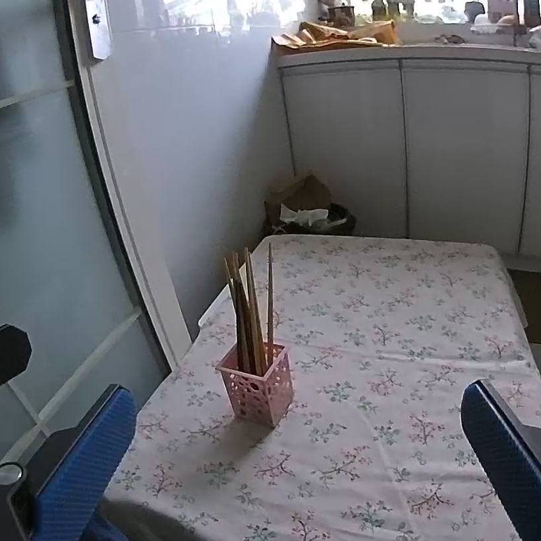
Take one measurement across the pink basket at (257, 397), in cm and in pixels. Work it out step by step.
Actual size ≈ 9.1 cm
Edge pixels: (227, 390), (291, 381)
Size in the image = √((291 − 227)² + (390 − 381)²) = 65 px
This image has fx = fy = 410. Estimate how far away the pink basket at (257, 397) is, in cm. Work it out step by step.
Depth = focal length × actual size / size in the image = 410 × 9.1 / 65 = 57.4 cm
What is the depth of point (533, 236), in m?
1.206
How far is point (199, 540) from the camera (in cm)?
39.6
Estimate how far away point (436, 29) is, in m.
1.439
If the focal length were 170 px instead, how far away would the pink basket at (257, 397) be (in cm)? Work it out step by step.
Depth = focal length × actual size / size in the image = 170 × 9.1 / 65 = 23.8 cm
